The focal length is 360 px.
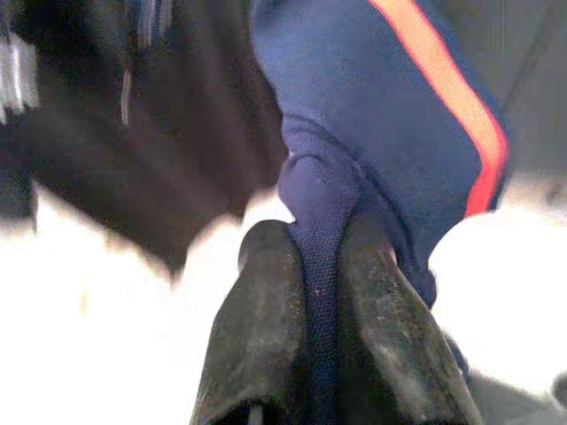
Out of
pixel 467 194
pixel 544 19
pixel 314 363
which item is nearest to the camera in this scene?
pixel 314 363

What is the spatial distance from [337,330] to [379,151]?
0.055 m

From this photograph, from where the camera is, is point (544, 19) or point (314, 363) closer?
point (314, 363)

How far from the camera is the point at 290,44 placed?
0.100 m

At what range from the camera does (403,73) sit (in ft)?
0.342

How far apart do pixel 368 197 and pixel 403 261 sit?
25 millimetres

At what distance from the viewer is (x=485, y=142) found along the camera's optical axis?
0.117 metres

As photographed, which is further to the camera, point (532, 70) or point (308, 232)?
point (532, 70)

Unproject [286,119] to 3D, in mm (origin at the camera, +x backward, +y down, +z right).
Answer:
(-99, -26, 0)

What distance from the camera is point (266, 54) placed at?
10.3 centimetres

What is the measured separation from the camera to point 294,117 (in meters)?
0.097

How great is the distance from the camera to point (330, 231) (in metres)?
0.078

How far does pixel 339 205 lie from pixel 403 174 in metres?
0.034

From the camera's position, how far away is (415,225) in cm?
11.0

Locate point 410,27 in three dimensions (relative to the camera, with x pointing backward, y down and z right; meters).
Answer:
(-0.101, -0.053, 0.035)

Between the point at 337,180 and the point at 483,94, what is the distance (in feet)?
0.213

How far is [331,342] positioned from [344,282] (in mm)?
12

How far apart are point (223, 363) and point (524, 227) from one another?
944mm

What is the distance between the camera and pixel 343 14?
97mm

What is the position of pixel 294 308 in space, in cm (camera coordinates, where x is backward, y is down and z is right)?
(-6.0, 1.6, 0.1)

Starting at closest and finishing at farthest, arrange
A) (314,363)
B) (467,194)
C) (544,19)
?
(314,363)
(467,194)
(544,19)

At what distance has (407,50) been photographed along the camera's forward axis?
10.3cm

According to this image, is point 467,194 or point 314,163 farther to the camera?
point 467,194
